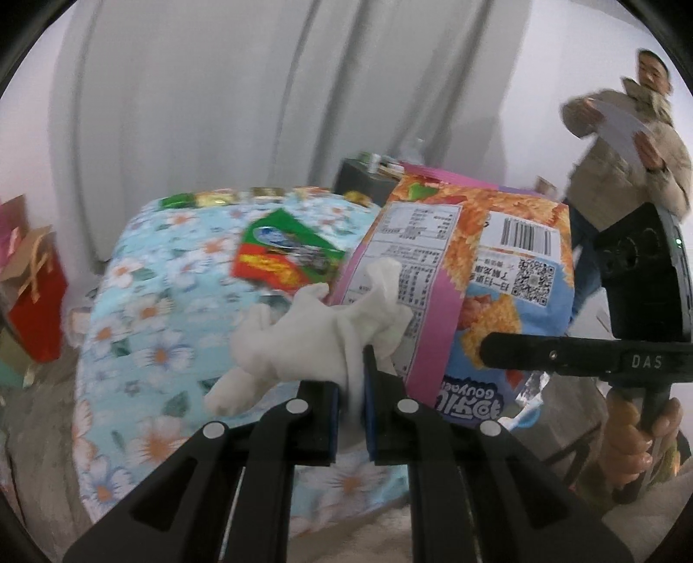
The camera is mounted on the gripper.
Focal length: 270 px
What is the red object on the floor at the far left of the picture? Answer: It looks like a red paper bag with a handle.
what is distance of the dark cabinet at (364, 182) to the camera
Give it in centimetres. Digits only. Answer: 122.5
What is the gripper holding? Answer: The gripper is holding a crumpled white tissue between its black jaws.
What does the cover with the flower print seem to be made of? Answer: It seems to be made of fabric.
